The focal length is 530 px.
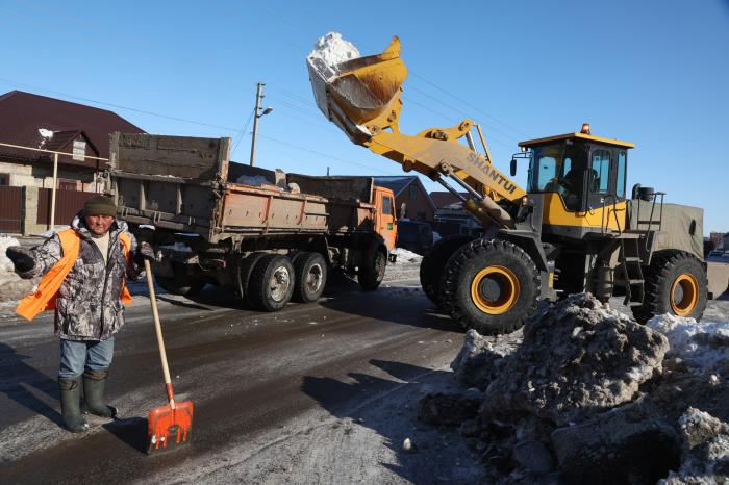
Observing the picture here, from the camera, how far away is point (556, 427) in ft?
12.1

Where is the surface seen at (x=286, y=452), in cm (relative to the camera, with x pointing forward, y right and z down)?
(379, -55, 150)

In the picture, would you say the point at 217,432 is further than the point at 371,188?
No

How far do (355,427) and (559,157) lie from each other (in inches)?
238

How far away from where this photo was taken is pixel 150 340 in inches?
259

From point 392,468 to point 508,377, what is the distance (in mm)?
1187

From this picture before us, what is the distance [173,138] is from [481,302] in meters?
5.41

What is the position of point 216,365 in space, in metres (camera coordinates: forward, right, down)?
(5.78, -1.62, 1.34)

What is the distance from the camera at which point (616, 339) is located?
12.6ft

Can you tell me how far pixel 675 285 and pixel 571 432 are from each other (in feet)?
22.3

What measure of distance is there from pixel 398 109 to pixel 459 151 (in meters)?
1.20

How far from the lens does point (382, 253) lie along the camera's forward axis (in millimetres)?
12422

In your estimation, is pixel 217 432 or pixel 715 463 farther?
pixel 217 432

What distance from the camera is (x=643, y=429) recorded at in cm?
307

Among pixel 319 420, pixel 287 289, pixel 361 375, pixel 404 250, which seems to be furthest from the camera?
pixel 404 250

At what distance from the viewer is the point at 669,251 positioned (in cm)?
905

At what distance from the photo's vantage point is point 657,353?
3.74 metres

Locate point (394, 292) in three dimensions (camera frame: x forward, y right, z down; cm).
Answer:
(1221, 68, 116)

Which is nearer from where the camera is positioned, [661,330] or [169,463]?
[169,463]

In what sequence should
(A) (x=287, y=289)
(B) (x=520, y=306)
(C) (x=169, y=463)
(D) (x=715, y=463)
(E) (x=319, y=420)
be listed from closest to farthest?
(D) (x=715, y=463), (C) (x=169, y=463), (E) (x=319, y=420), (B) (x=520, y=306), (A) (x=287, y=289)

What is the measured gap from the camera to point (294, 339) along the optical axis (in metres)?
7.14

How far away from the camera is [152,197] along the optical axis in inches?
336

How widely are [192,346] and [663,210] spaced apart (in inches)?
322
